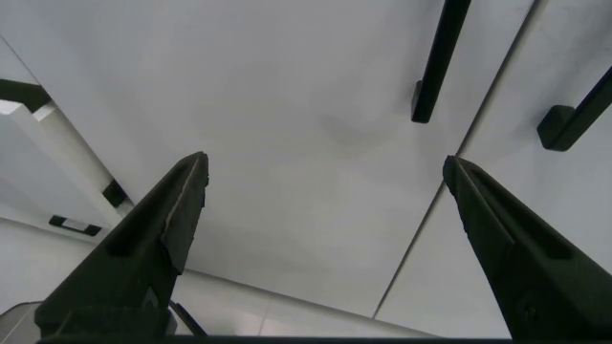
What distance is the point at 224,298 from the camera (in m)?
0.670

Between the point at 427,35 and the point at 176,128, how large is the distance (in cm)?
23.3

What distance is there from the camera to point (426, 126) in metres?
0.233

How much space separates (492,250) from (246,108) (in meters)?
0.213

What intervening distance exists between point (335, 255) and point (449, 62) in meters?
0.303

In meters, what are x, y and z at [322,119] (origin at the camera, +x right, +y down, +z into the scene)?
(0.015, -0.043, 0.251)

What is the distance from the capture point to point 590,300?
0.064 metres

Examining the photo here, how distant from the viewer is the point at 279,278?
0.538m

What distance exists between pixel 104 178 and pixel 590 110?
19.55 inches

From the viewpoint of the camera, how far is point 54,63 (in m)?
0.273

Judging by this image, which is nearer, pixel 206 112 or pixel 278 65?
pixel 278 65

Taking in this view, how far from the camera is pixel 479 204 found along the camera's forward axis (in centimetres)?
9.8

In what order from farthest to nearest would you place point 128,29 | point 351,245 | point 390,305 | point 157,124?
point 390,305
point 351,245
point 157,124
point 128,29

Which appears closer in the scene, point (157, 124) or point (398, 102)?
point (398, 102)

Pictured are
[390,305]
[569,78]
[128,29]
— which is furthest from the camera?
[390,305]

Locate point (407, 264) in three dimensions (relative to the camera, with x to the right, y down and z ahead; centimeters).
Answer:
(13.0, 11.5, 39.3)

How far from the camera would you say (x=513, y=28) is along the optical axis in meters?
0.170

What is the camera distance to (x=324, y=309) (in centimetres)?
64.4

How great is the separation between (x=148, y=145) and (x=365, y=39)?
255 millimetres

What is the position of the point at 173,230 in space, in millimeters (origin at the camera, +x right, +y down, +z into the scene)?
(-37, 16, 88)

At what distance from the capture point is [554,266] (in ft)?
0.235

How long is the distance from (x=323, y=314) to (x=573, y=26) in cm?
61.0
